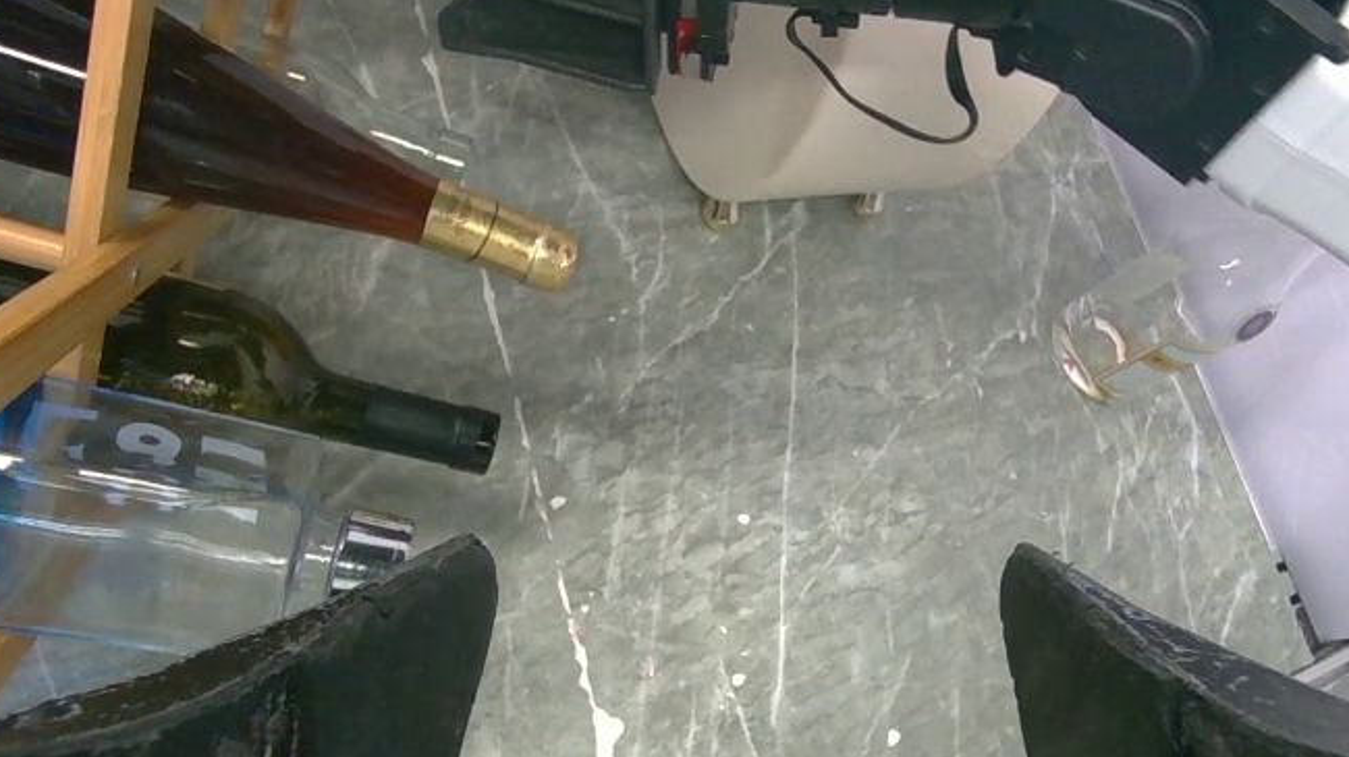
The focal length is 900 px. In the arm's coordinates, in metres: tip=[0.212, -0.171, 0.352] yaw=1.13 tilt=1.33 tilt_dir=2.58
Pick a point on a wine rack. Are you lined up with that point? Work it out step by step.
Wine rack: at (115, 247)
Going straight down, the gripper lands at: (434, 734)
Error right in the picture ≈ -0.142 m
Error up in the picture ≈ 0.125 m
Picture right, in the arm's axes = (cos(yaw), sin(yaw)) = (cos(1.13), sin(1.13)) = (0.427, 0.904)
Picture up, in the arm's axes = (-sin(yaw), cos(yaw)) = (-0.904, 0.427)
Move = error right * picture right + error up * picture up = -0.142 * (0.427, 0.904) + 0.125 * (-0.904, 0.427) = (-0.174, -0.075) m
Target = tip + move = (0.212, -0.171) + (-0.174, -0.075) = (0.038, -0.246) m
Length of the move = sqrt((-0.174)^2 + (-0.075)^2) = 0.189 m
Lined up (within 0.02 m)? 0.189 >= 0.02, so no
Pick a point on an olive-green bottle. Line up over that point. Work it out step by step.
Olive-green bottle: at (206, 351)
Going straight down, the gripper lands at: (434, 734)
Error right in the picture ≈ -0.120 m
Error up in the picture ≈ 0.126 m
Picture right, in the arm's axes = (cos(yaw), sin(yaw)) = (cos(1.13), sin(1.13)) = (0.427, 0.904)
Picture up, in the arm's axes = (-sin(yaw), cos(yaw)) = (-0.904, 0.427)
Move = error right * picture right + error up * picture up = -0.120 * (0.427, 0.904) + 0.126 * (-0.904, 0.427) = (-0.165, -0.055) m
Target = tip + move = (0.212, -0.171) + (-0.165, -0.055) = (0.047, -0.226) m
Length of the move = sqrt((-0.165)^2 + (-0.055)^2) = 0.174 m
Lined up before the move (within 0.02 m)? 0.174 >= 0.02, so no
